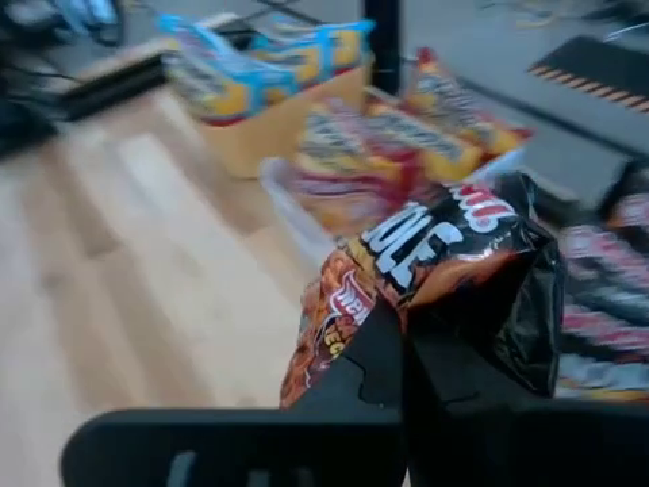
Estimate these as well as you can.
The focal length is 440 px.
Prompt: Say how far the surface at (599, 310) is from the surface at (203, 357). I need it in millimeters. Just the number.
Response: 294

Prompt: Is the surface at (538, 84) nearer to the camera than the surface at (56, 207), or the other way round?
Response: surface at (56, 207)

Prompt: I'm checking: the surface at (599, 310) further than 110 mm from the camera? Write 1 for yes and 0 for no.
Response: 1

